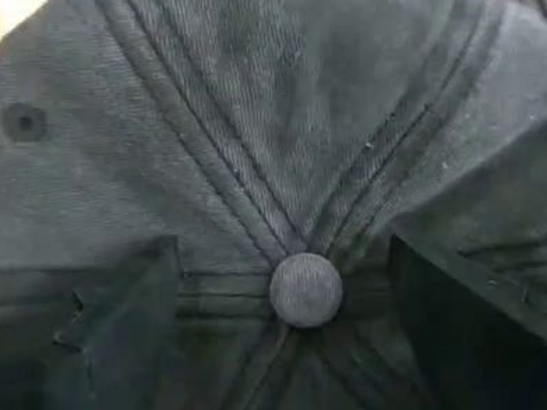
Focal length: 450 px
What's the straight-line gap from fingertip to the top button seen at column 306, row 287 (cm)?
1.1 cm

